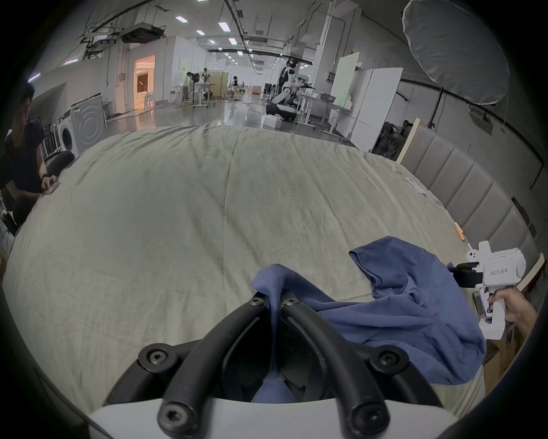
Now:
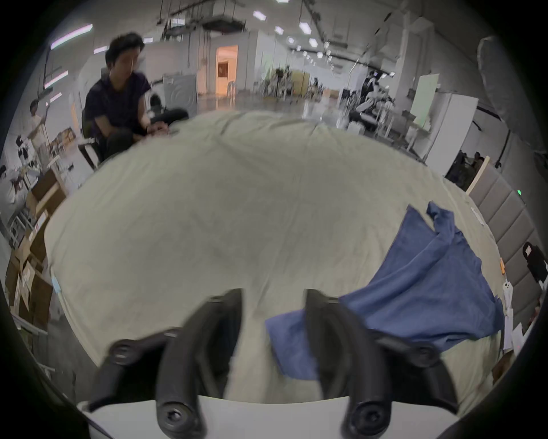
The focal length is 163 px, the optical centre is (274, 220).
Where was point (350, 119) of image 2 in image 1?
[267, 112]
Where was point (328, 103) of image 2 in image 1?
[251, 101]
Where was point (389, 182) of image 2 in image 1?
[253, 185]
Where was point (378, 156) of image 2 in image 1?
[259, 148]
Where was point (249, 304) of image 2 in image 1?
out of view
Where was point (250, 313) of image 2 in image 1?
out of view
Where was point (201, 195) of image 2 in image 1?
out of view
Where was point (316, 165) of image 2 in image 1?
[142, 195]
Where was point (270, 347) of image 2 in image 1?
out of view
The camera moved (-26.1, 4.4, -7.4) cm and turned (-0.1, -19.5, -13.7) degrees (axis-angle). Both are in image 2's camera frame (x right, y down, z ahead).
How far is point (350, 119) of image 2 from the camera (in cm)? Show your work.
Same point in image 1: (267, 112)
Lens distortion: too large to triangulate
Estimated depth ≈ 299.6 cm
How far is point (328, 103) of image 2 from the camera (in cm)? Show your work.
Same point in image 1: (251, 101)
Lens distortion: too large to triangulate
Estimated depth ≈ 501.0 cm
